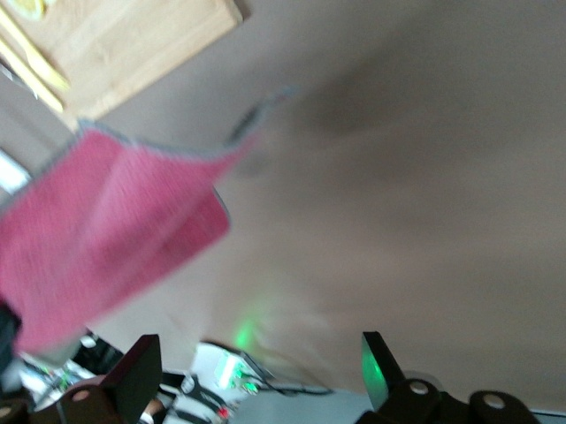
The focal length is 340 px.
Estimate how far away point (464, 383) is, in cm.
65.7
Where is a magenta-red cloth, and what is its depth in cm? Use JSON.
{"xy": [122, 209], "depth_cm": 24.2}
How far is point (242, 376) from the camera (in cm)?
101.6
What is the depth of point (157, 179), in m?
0.24
